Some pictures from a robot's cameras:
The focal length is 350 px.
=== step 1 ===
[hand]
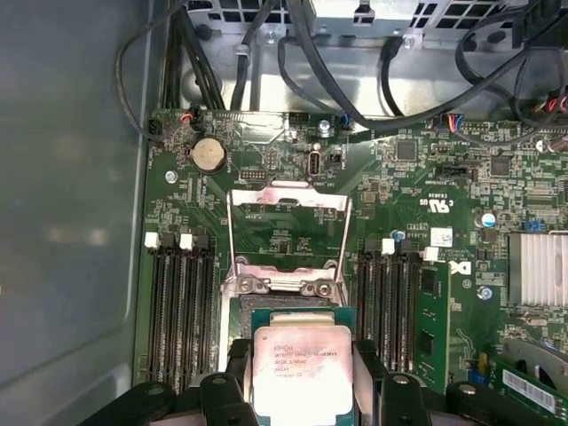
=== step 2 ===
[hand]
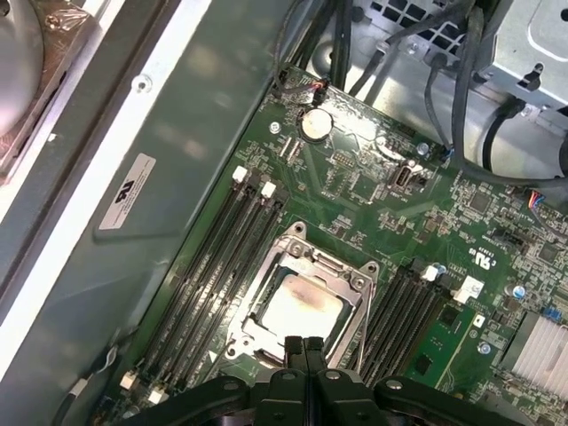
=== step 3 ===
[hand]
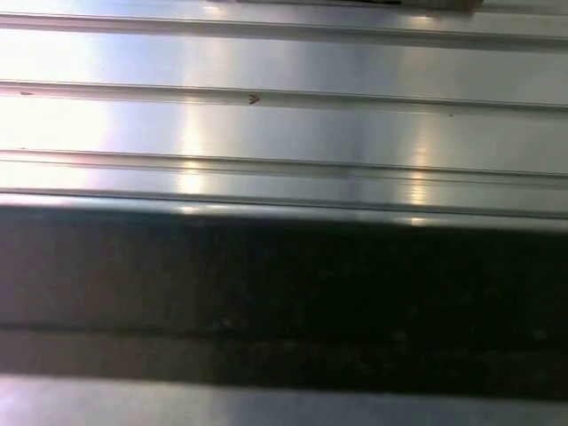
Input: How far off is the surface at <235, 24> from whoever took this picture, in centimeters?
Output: The depth is 20.6 centimeters.
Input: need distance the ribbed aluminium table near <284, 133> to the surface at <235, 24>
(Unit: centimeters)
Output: Best guess: 7.0 centimeters.
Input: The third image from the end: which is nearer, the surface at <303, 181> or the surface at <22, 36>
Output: Closer: the surface at <22, 36>
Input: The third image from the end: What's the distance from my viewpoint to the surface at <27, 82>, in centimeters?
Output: 11.8 centimeters, roughly.
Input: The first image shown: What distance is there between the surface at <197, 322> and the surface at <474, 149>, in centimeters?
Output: About 20.1 centimeters apart.
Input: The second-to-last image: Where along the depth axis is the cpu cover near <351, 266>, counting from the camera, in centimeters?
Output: Close to 23.1 centimeters.
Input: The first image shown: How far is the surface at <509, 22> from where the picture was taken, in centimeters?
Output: I'd estimate 22.1 centimeters.
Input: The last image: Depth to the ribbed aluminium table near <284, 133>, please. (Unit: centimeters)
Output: Roughly 20.7 centimeters.
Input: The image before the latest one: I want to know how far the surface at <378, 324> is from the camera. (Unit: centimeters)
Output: Roughly 23.0 centimeters.
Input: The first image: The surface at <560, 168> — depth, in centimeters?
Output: The surface at <560, 168> sits about 21.5 centimeters away.
